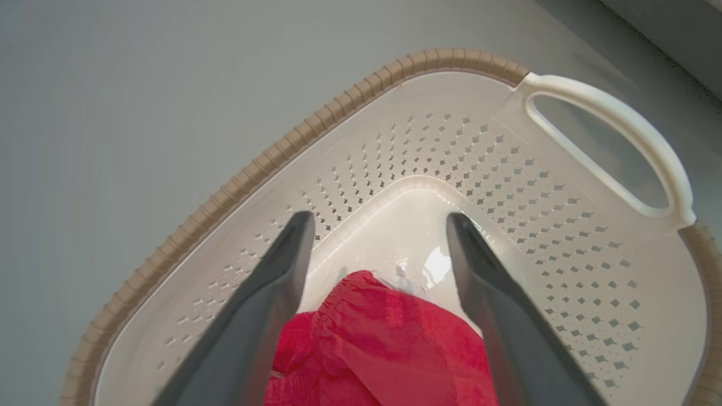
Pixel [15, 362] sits 10.4 inches from the camera.
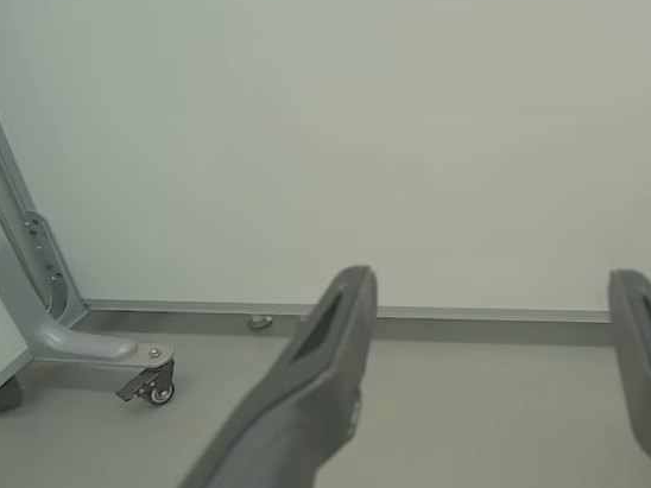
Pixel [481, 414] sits 28.6 inches from the camera.
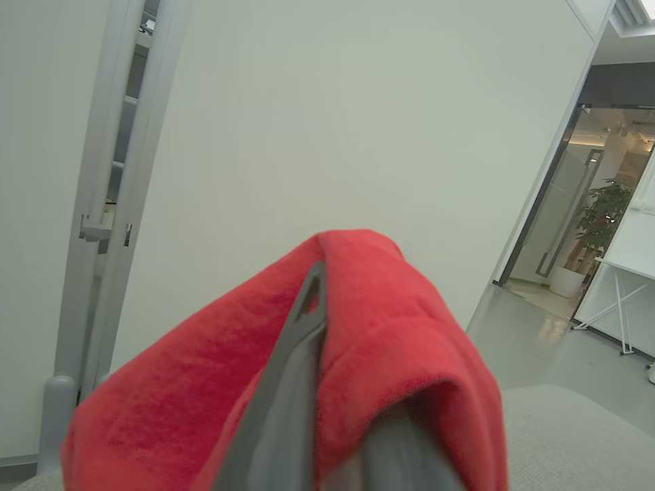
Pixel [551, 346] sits 86.0 inches from the camera.
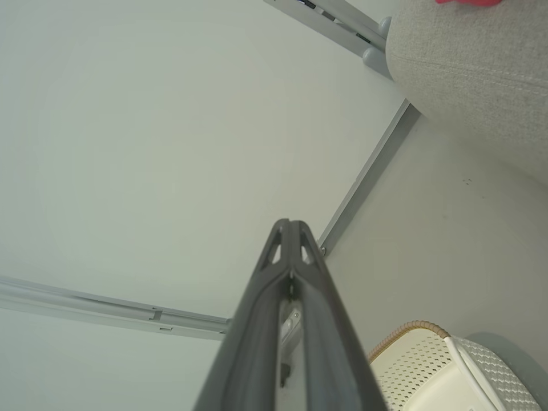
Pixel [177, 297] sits 33.7 inches from the camera.
